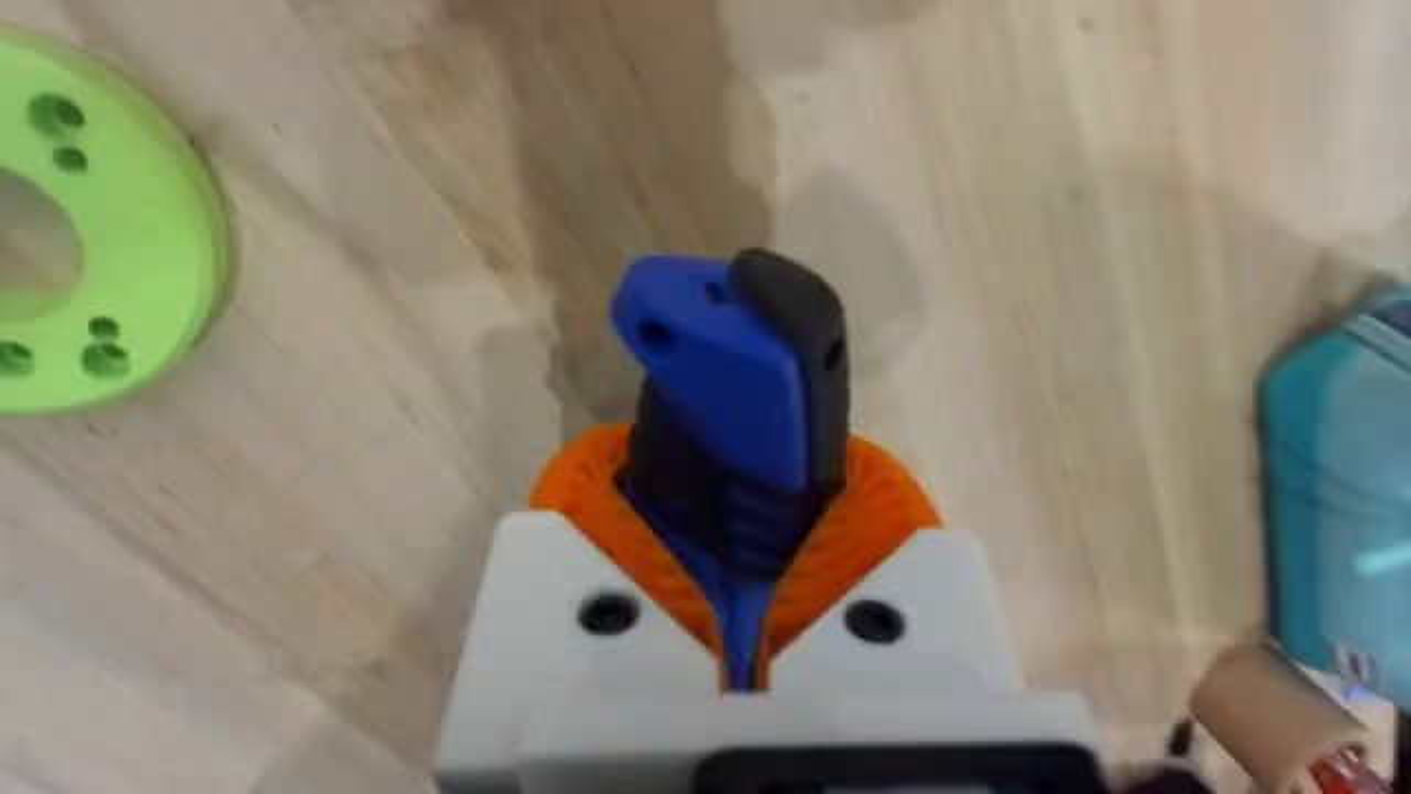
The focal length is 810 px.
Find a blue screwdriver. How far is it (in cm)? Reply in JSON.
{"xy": [717, 384], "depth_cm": 15.4}
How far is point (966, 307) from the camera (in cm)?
27.9
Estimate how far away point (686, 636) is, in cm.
12.8
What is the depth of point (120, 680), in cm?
26.0
